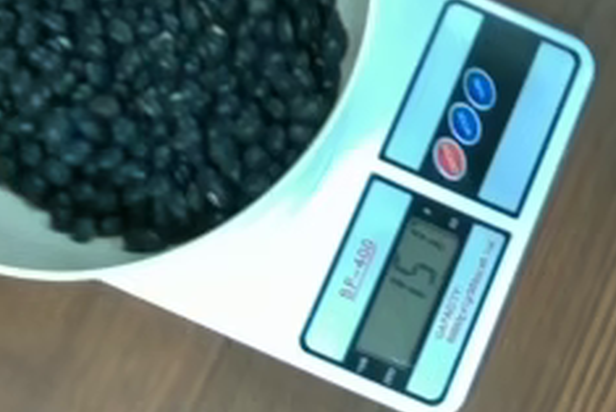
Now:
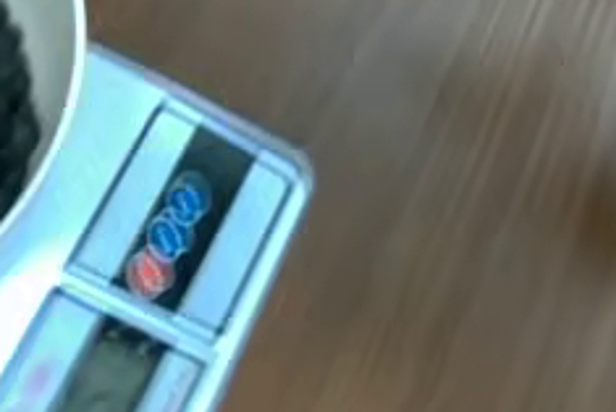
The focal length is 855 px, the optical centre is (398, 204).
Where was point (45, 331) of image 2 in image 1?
[369, 212]
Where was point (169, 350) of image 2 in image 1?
[476, 224]
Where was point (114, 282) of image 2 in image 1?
[422, 167]
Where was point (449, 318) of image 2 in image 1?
out of view
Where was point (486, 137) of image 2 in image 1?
out of view
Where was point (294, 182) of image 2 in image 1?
[578, 66]
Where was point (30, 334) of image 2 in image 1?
[357, 215]
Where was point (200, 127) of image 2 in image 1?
[487, 16]
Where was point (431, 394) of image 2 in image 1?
out of view
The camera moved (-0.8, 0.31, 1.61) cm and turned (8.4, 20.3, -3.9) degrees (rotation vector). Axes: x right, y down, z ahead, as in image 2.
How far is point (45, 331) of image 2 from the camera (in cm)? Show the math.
Same point in image 1: (369, 212)
Lens distortion: small
Corrected for the turn = (369, 212) rotated by (-8.4, -20.3, 3.9) degrees = (40, 332)
Disparity in x = 40 − 45 = -5 px, too small to triangulate
Depth ≈ 26.2 cm
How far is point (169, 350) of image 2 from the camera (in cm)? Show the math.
Same point in image 1: (476, 224)
Lens distortion: small
Corrected for the turn = (476, 224) rotated by (-8.4, -20.3, 3.9) degrees = (160, 350)
Disparity in x = 160 − 169 = -9 px, too small to triangulate
Depth ≈ 27.6 cm
